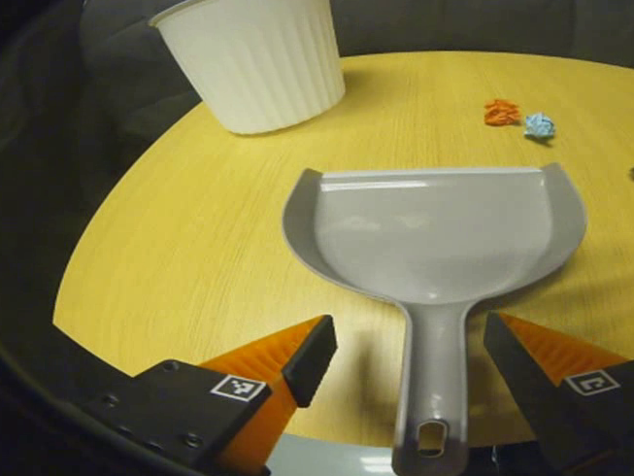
Let me know the depth of the white ribbed bin near 251,52.
about 0.251 metres

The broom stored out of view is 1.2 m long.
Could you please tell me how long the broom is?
1.2 m

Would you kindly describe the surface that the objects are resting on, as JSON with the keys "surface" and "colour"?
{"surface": "table", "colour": "light yellow wood"}

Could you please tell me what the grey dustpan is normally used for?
Collecting swept-up dirt

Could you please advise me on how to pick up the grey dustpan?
Please grip it firmly by its handle and keep the pan level so that nothing slides off.

